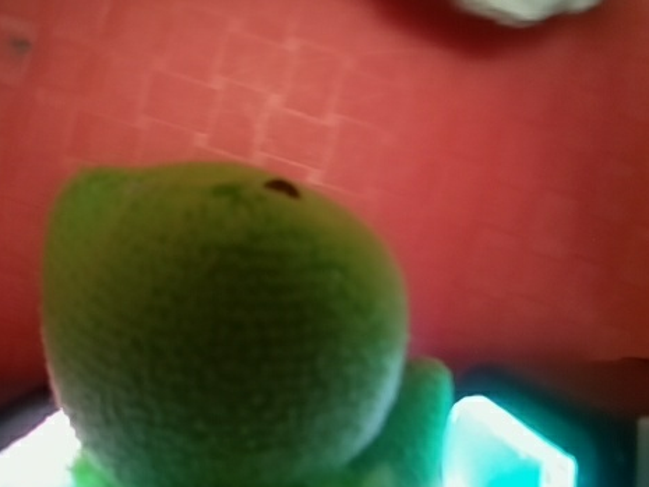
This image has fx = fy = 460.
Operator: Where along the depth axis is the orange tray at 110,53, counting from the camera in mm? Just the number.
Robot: 69
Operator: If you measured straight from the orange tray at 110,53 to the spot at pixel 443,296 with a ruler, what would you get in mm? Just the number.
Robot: 68
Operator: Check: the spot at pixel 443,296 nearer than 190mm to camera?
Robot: yes
